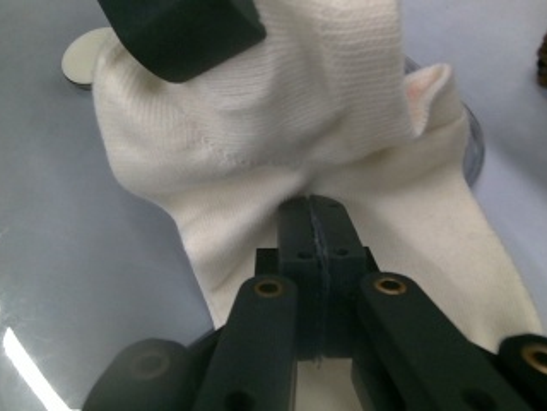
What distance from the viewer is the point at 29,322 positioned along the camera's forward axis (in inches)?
5.00

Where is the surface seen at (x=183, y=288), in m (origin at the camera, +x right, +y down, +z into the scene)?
(-0.030, 0.028, 0.124)

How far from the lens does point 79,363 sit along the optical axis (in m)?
0.119

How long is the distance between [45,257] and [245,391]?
0.407 ft

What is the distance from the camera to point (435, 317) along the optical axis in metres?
0.054

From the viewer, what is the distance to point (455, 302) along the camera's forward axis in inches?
3.52

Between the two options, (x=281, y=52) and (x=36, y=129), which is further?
(x=36, y=129)

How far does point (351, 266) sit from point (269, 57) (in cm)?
4.0

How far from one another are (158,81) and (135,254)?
7.5 centimetres

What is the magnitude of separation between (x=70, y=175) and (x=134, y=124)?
89mm

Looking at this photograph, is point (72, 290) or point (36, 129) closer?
point (72, 290)

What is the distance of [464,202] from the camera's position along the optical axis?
0.096 meters

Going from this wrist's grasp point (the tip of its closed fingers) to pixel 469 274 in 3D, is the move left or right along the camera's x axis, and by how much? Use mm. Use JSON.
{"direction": "right", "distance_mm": 39}

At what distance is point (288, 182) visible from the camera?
9.1 cm

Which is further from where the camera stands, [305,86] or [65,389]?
[65,389]

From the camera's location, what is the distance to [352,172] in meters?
0.091

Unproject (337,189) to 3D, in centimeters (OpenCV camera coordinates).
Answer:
(1.6, -0.4, 9.5)

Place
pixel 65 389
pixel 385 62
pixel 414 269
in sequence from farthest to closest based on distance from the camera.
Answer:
pixel 65 389
pixel 414 269
pixel 385 62

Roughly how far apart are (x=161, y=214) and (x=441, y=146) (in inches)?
3.81

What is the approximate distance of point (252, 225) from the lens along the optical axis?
92 mm

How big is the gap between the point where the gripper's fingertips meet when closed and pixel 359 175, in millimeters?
27

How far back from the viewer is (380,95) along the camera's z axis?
6.5cm

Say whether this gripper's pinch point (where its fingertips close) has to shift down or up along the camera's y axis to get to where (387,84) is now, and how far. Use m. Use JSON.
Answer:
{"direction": "up", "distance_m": 0.027}

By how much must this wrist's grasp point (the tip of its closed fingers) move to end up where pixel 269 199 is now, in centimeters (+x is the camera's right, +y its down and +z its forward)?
(-1.0, -0.8, -2.1)

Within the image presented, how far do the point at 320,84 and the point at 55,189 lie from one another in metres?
0.126

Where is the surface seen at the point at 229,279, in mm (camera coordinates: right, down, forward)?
(-11, 19, 96)

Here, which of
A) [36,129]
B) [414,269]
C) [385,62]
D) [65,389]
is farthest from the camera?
[36,129]
